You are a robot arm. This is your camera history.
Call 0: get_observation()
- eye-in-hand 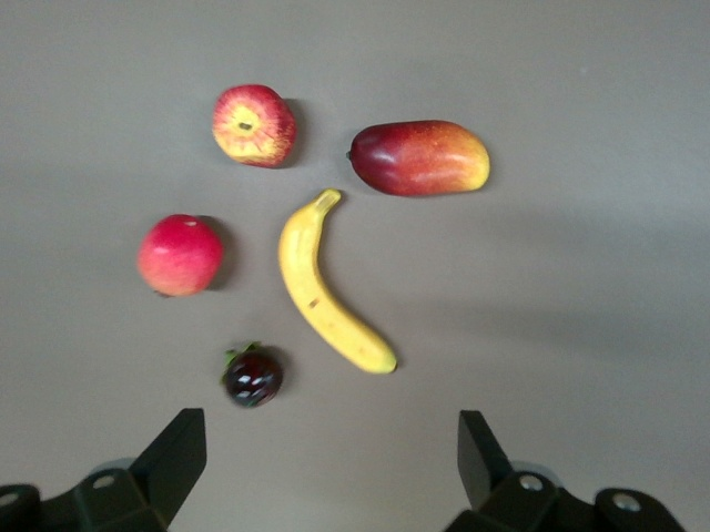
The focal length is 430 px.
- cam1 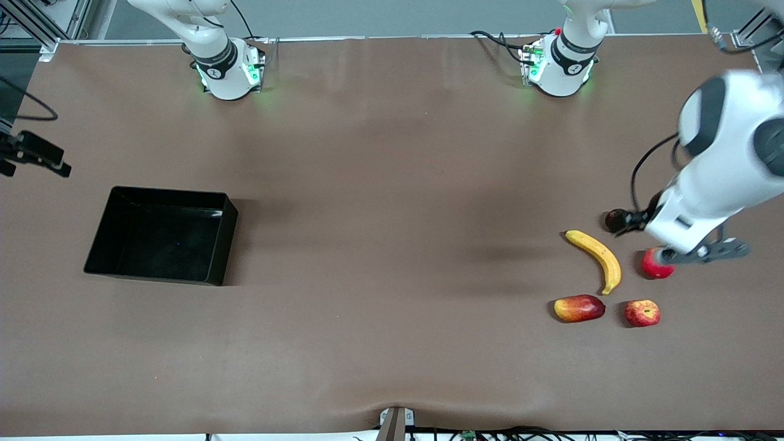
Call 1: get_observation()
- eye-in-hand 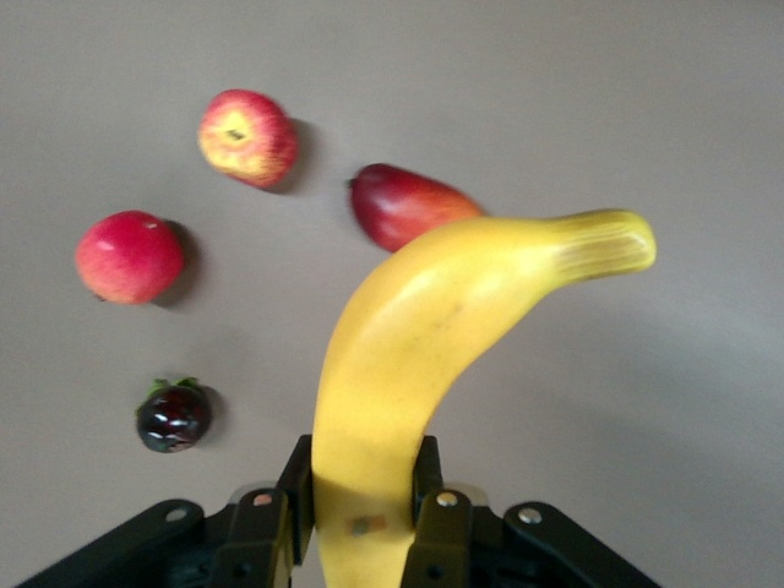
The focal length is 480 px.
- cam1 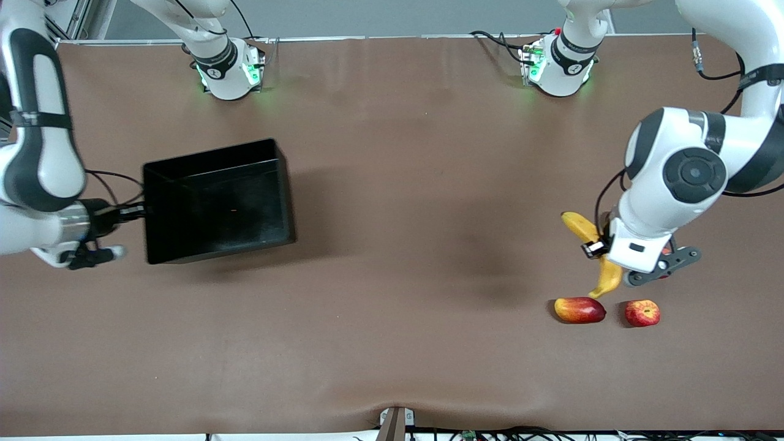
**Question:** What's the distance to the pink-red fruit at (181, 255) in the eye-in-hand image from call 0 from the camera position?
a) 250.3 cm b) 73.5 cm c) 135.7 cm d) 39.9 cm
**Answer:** d

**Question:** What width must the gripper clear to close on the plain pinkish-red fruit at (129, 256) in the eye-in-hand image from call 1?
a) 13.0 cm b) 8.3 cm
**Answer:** b

